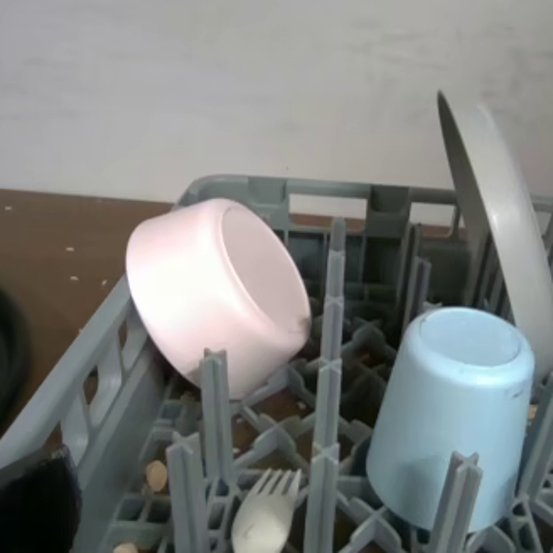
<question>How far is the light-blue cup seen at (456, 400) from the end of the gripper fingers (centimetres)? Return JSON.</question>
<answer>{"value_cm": 13.7}</answer>
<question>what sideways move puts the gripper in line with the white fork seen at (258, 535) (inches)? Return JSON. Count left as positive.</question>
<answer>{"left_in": 1.3}</answer>
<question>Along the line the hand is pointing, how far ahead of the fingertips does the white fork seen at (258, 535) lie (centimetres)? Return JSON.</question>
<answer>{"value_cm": 9.3}</answer>
